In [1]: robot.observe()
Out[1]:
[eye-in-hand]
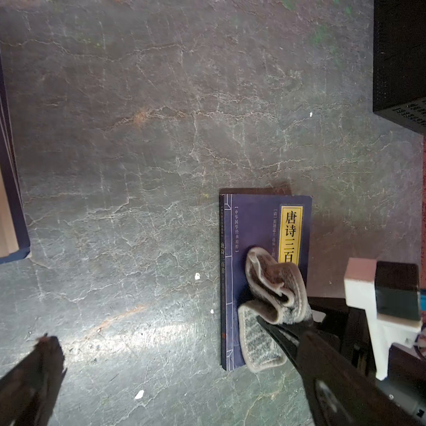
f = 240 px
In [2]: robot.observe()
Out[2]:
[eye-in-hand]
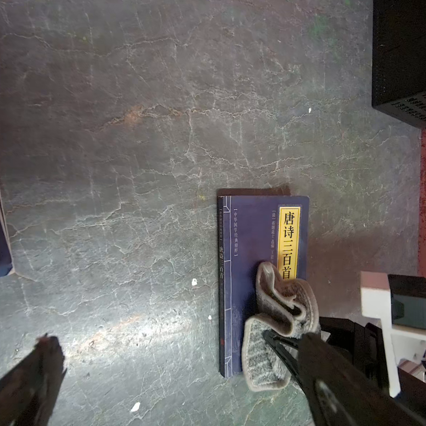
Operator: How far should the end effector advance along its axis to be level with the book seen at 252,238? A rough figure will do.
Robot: 17 cm
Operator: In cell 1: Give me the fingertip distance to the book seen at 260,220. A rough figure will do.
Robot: 22 cm
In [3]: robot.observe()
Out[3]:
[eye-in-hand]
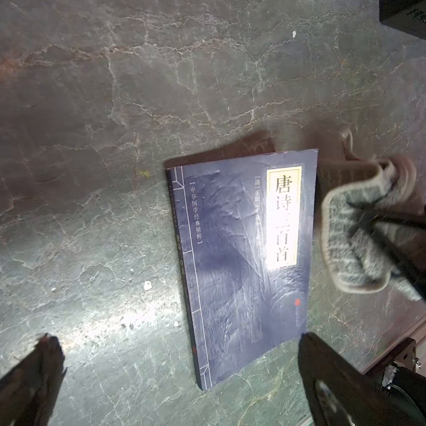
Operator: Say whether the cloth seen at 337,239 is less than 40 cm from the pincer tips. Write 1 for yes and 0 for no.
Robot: 1
